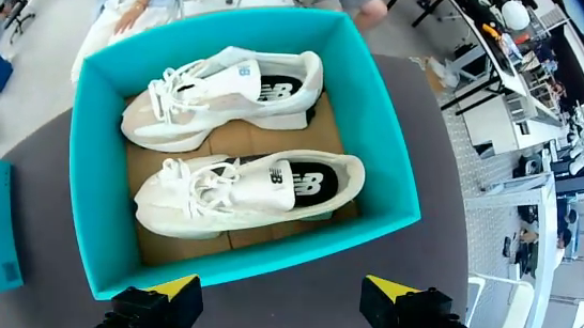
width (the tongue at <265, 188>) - 41 mm
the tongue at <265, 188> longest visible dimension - 63 mm
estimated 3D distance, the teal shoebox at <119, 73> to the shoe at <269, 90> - 231 mm
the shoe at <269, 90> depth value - 296 mm
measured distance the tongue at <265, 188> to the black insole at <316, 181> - 94 mm
